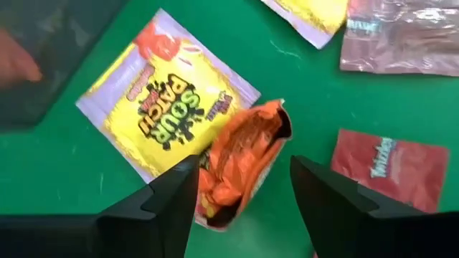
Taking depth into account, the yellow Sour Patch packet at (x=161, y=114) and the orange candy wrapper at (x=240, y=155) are 5 centimeters apart.
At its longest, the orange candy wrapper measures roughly 8 centimeters.
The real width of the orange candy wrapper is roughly 3 centimeters.
